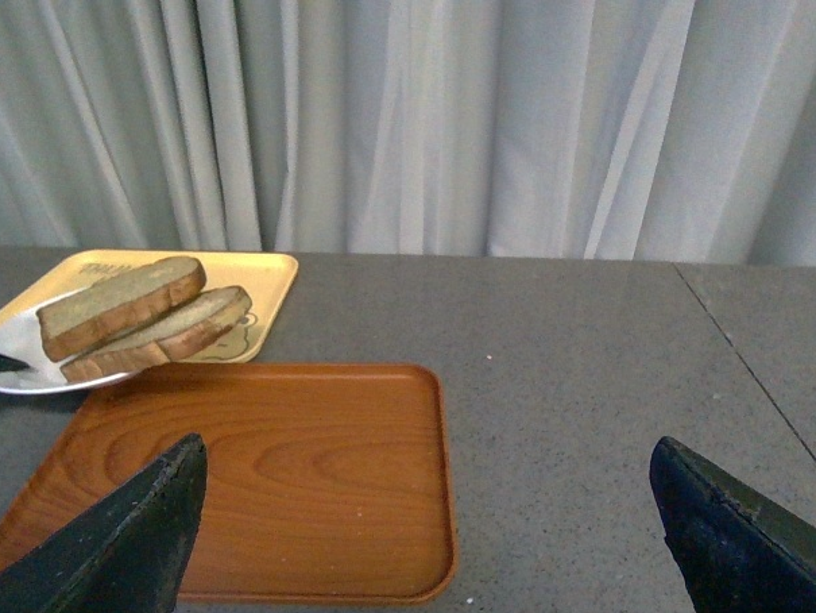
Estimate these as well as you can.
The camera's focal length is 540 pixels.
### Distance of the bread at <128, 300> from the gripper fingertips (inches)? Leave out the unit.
15.4

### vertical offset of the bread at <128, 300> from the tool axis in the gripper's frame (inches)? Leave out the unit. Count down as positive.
4.9

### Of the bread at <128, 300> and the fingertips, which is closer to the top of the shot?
the bread at <128, 300>

